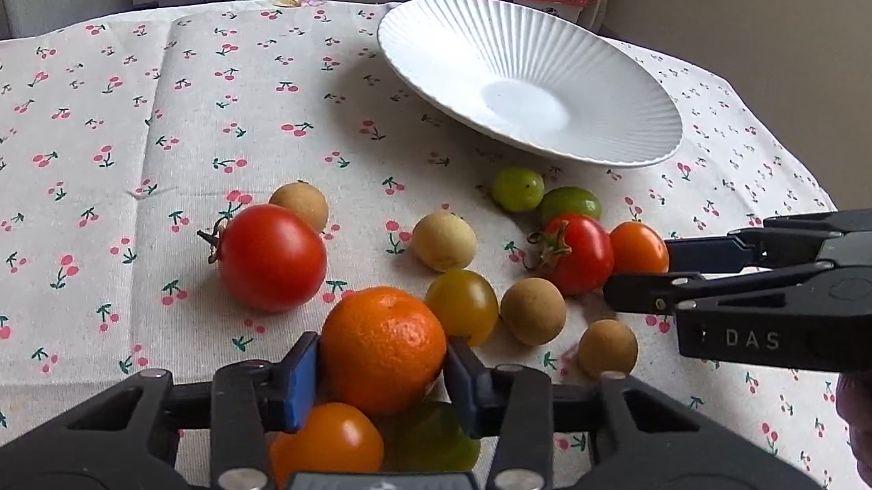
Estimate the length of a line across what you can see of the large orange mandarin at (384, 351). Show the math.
Physical size ≈ 3.6 cm
Edges: (325, 322), (435, 377)
Apparent size = √((435 - 325)² + (377 - 322)²) = 123 px
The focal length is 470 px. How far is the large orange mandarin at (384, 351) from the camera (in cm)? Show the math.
Distance = focal length × physical size / apparent size = 470 × 3.6 / 123 = 13.8 cm
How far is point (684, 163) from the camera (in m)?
0.295
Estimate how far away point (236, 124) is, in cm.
25.0
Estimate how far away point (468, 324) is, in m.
0.163
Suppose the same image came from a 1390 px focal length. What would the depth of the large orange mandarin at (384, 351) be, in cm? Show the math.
Distance = focal length × physical size / apparent size = 1390 × 3.6 / 123 = 40.7 cm
